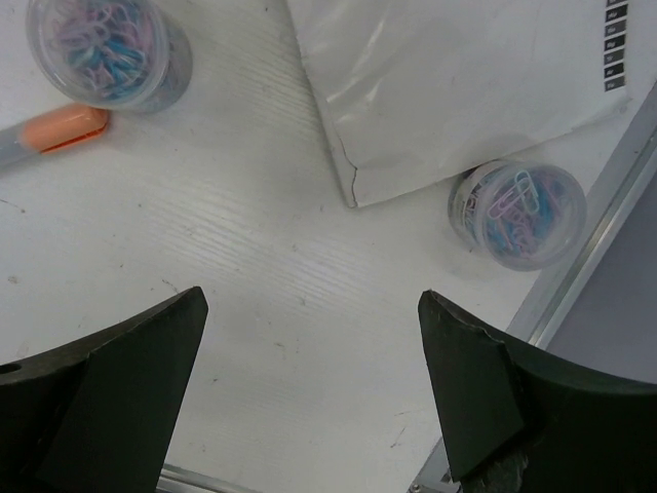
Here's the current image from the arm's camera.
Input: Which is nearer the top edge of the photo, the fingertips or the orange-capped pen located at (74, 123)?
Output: The orange-capped pen located at (74, 123)
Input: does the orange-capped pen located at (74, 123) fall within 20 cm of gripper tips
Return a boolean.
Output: True
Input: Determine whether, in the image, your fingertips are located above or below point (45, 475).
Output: Above
